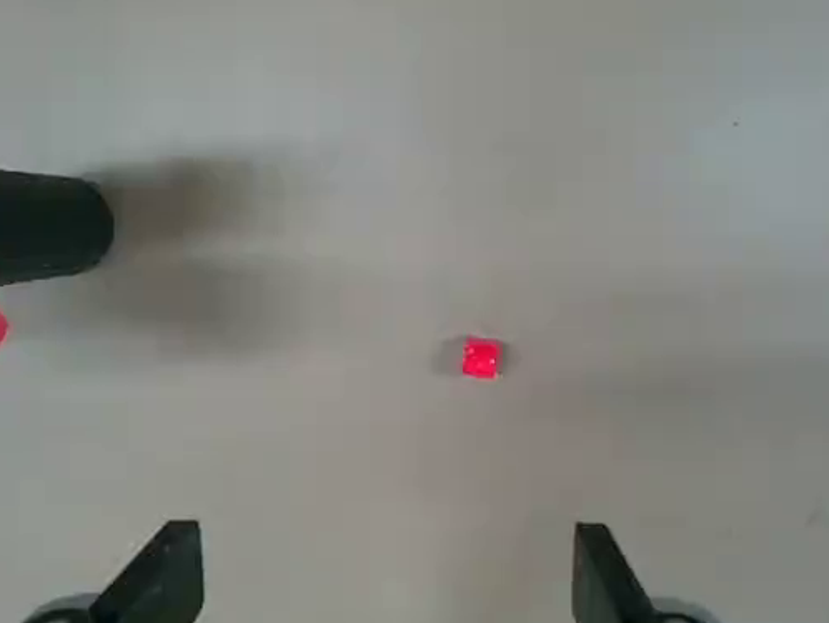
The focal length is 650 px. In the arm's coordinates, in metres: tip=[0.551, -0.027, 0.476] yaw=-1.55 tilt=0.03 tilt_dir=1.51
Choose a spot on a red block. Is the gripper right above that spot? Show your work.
Red block: pixel (483, 352)
Going straight down, the gripper lands at: (440, 315)
Gap right in the picture ≈ 0.040 m
Gap up in the picture ≈ -0.031 m
Picture right, in the arm's axes = (cos(yaw), sin(yaw)) = (cos(-1.55), sin(-1.55)) = (0.021, -1.000)
Picture up, in the arm's axes = (-sin(yaw), cos(yaw)) = (1.000, 0.021)
Move = gap right · picture right + gap up · picture up = 0.040 · (0.021, -1.000) + (-0.031) · (1.000, 0.021) = (-0.030, -0.041) m
Target = tip + move = (0.551, -0.027) + (-0.030, -0.041) = (0.521, -0.068) m
Length of the move = √((-0.030)² + (-0.041)²) = 0.051 m
Lined up (within 0.02 m)? 0.051 ≥ 0.02, so no
